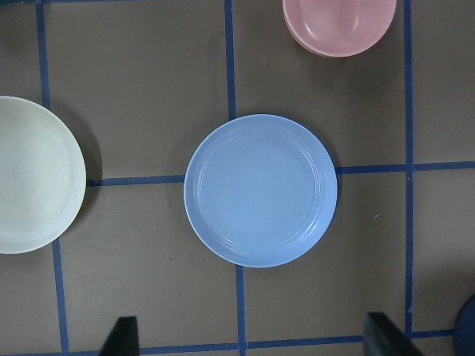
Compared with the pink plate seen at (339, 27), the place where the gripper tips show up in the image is lower.
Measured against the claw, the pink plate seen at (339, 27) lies right.
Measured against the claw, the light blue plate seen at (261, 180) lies right.
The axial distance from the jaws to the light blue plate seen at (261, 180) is 34 centimeters.
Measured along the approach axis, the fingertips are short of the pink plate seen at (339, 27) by 35 centimeters.
